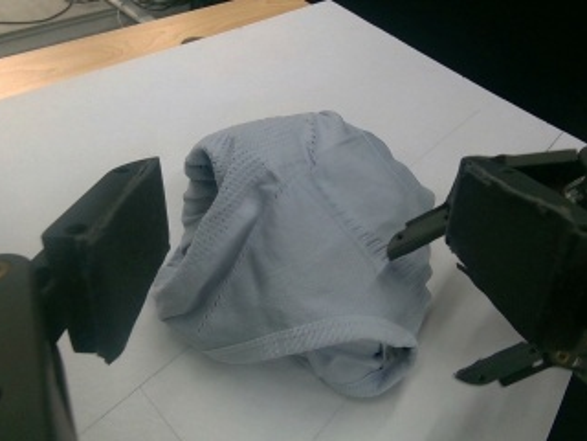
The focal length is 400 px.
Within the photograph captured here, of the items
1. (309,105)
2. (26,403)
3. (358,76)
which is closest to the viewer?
(26,403)

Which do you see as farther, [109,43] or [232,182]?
[109,43]

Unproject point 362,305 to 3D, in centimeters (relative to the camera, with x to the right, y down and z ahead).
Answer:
(3.8, 4.7, 22.2)

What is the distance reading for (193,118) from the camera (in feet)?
1.293

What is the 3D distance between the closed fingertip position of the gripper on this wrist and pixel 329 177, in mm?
143

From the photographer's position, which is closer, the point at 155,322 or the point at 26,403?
the point at 26,403

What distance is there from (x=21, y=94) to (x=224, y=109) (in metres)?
0.193

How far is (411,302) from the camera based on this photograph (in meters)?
0.249

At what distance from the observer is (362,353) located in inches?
9.62

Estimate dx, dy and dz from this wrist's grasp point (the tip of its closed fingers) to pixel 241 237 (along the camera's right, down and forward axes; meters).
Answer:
(-0.031, 0.014, 0.113)

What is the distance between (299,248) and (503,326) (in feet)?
0.645

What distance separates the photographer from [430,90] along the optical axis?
51.7 cm

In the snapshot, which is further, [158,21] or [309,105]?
[158,21]

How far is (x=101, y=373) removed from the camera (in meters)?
0.232

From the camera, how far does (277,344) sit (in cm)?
21.6

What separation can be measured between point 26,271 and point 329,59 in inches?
20.10

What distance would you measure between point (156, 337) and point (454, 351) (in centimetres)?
20.9

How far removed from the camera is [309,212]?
0.757 feet

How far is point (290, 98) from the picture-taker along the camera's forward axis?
45.0 centimetres

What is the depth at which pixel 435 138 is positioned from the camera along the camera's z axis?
45.4 centimetres

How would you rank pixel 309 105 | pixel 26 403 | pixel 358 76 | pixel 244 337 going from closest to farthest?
pixel 26 403, pixel 244 337, pixel 309 105, pixel 358 76

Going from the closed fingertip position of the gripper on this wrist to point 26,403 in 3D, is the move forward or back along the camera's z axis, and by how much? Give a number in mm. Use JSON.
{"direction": "back", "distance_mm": 62}

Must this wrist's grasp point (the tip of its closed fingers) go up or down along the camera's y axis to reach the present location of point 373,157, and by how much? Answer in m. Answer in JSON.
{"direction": "up", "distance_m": 0.039}

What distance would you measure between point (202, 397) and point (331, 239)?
0.122 metres

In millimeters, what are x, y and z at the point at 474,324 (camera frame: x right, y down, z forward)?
(139, 80, 310)

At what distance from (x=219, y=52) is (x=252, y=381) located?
388 millimetres

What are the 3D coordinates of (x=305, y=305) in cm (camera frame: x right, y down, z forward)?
(0.6, 4.6, 21.4)
